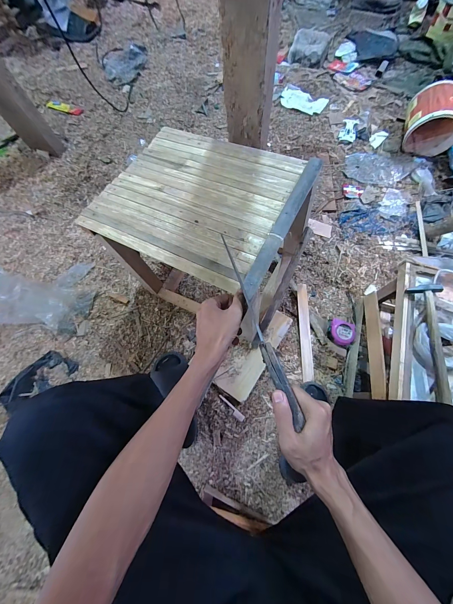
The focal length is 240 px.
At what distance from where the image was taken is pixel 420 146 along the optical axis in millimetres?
1046

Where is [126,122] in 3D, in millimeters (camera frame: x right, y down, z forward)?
(-468, -839, 1137)

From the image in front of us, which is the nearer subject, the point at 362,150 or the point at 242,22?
the point at 242,22

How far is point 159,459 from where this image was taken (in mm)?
268

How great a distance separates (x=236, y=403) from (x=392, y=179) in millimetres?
1051

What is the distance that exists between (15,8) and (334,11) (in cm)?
178.3

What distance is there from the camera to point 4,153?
3.334 ft

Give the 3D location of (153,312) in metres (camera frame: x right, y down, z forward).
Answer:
(-0.233, 0.035, 0.780)

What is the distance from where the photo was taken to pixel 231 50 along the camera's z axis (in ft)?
1.606

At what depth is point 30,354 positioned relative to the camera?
75.1 centimetres

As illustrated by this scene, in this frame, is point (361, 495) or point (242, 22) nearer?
point (361, 495)

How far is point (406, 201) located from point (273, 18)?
31.35 inches

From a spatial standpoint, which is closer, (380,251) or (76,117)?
(380,251)

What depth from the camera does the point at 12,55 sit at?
130.4cm

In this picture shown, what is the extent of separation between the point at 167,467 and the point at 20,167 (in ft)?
4.194

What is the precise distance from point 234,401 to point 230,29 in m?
0.832

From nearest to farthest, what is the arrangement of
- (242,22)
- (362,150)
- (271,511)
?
(242,22) < (271,511) < (362,150)

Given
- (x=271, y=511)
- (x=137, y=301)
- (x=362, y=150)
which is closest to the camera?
(x=271, y=511)

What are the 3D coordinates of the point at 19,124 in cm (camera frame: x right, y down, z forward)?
(-73.8, -63.4, 86.8)

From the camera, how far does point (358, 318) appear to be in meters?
0.795

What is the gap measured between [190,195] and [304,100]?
3.496 feet

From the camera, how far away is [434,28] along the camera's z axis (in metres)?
1.188

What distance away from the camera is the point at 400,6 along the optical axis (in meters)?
1.291
